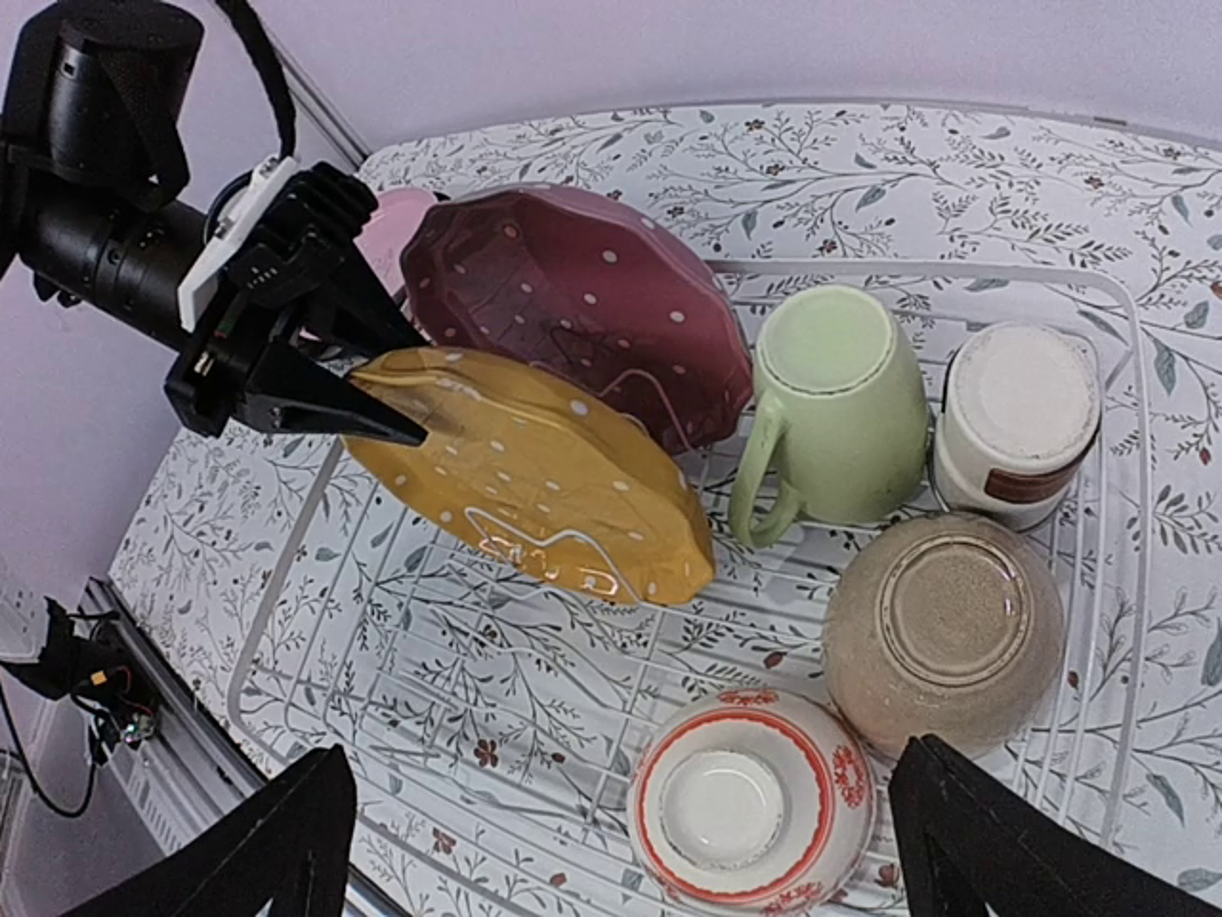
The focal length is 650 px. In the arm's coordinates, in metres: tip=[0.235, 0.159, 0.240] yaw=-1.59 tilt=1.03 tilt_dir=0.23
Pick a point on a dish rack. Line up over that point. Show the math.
Dish rack: at (440, 671)
Going straight down, the gripper lands at: (781, 789)
Offset right in the picture ≈ -0.222 m
Offset up in the picture ≈ 0.083 m
Picture right, in the arm's axes = (cos(yaw), sin(yaw)) = (cos(-1.59), sin(-1.59)) = (-0.019, -1.000)
Picture up, in the arm's axes = (-sin(yaw), cos(yaw)) = (1.000, -0.019)
Move = offset right × picture right + offset up × picture up = -0.222 × (-0.019, -1.000) + 0.083 × (1.000, -0.019) = (0.087, 0.220) m
New position = tip + move = (0.235, 0.159) + (0.087, 0.220) = (0.322, 0.379) m
Length of the move = √(0.087² + 0.220²) = 0.237 m
Lined up already (within 0.02 m)? 0.237 ≥ 0.02, so no
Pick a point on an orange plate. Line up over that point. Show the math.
Orange plate: at (535, 486)
Going straight down, the gripper lands at: (781, 789)
Offset right in the picture ≈ -0.076 m
Offset up in the picture ≈ 0.121 m
Picture right, in the arm's axes = (cos(yaw), sin(yaw)) = (cos(-1.59), sin(-1.59)) = (-0.019, -1.000)
Picture up, in the arm's axes = (-sin(yaw), cos(yaw)) = (1.000, -0.019)
Move = offset right × picture right + offset up × picture up = -0.076 × (-0.019, -1.000) + 0.121 × (1.000, -0.019) = (0.122, 0.074) m
New position = tip + move = (0.235, 0.159) + (0.122, 0.074) = (0.357, 0.233) m
Length of the move = √(0.122² + 0.074²) = 0.143 m
Lined up already (within 0.02 m)? 0.143 ≥ 0.02, so no
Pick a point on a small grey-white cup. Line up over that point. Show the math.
Small grey-white cup: at (1014, 411)
Going straight down, the gripper lands at: (781, 789)
Offset right in the picture ≈ 0.113 m
Offset up in the picture ≈ 0.118 m
Picture right, in the arm's axes = (cos(yaw), sin(yaw)) = (cos(-1.59), sin(-1.59)) = (-0.019, -1.000)
Picture up, in the arm's axes = (-sin(yaw), cos(yaw)) = (1.000, -0.019)
Move = offset right × picture right + offset up × picture up = 0.113 × (-0.019, -1.000) + 0.118 × (1.000, -0.019) = (0.116, -0.115) m
New position = tip + move = (0.235, 0.159) + (0.116, -0.115) = (0.351, 0.044) m
Length of the move = √(0.116² + (-0.115)²) = 0.163 m
Lined up already (within 0.02 m)? 0.163 ≥ 0.02, so no
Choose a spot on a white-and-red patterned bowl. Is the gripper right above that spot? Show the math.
White-and-red patterned bowl: at (743, 805)
Going straight down, the gripper lands at: (781, 789)
Offset right in the picture ≈ -0.014 m
Offset up in the picture ≈ -0.004 m
Picture right, in the arm's axes = (cos(yaw), sin(yaw)) = (cos(-1.59), sin(-1.59)) = (-0.019, -1.000)
Picture up, in the arm's axes = (-sin(yaw), cos(yaw)) = (1.000, -0.019)
Move = offset right × picture right + offset up × picture up = -0.014 × (-0.019, -1.000) + (-0.004) × (1.000, -0.019) = (-0.004, 0.014) m
New position = tip + move = (0.235, 0.159) + (-0.004, 0.014) = (0.231, 0.173) m
Length of the move = √((-0.004)² + 0.014²) = 0.015 m
Lined up (within 0.02 m)? 0.015 < 0.02, so yes
